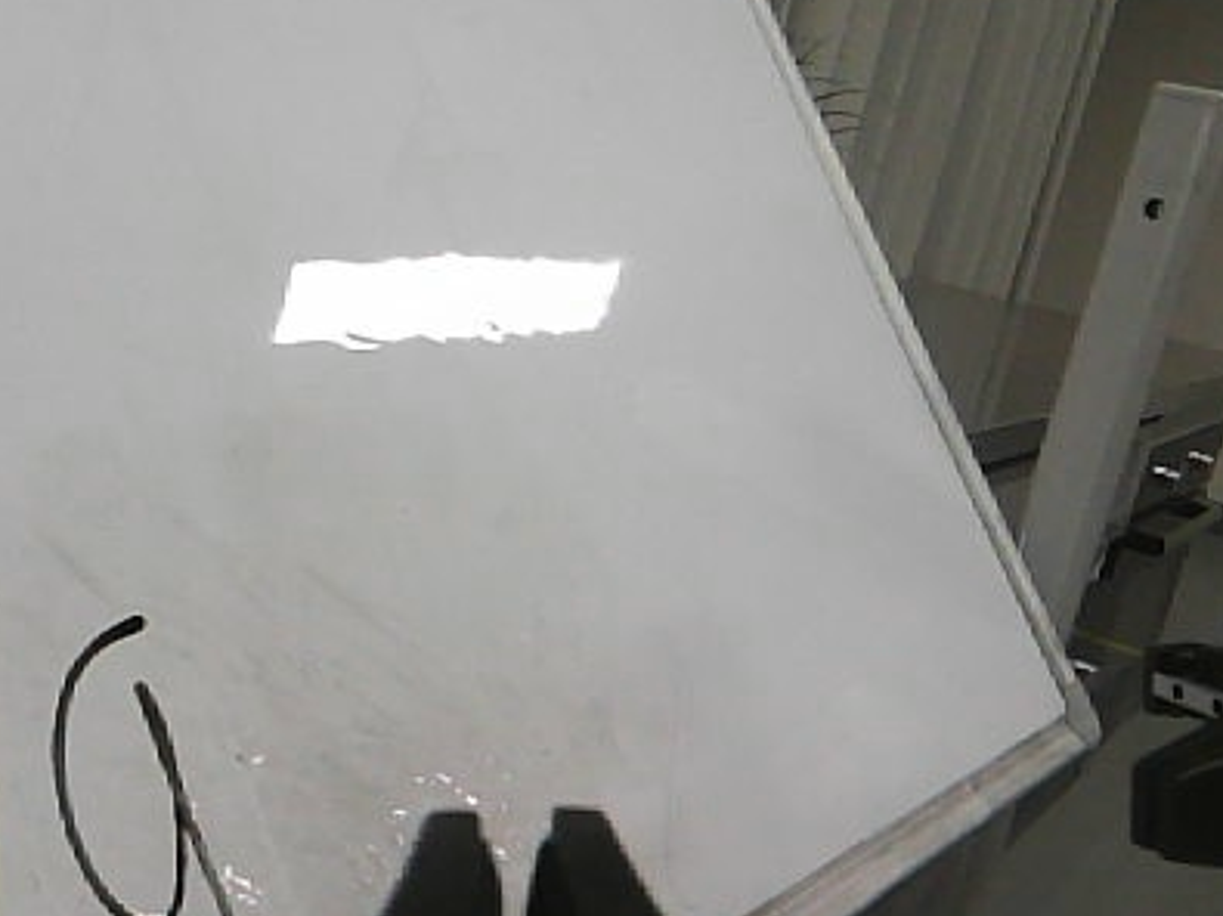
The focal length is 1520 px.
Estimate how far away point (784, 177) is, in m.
0.750
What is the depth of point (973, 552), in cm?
74.3
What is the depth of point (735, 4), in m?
0.792
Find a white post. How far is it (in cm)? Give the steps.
Pixel: (1140, 335)
Opposite edges: (1047, 604), (1194, 89)
Apparent size = sqrt((1194 - 1047)^2 + (604 - 89)^2) = 536 px
Real size ≈ 25.7 cm
Depth = focal length * real size / apparent size = 1520 * 25.7 / 536 = 72.9 cm
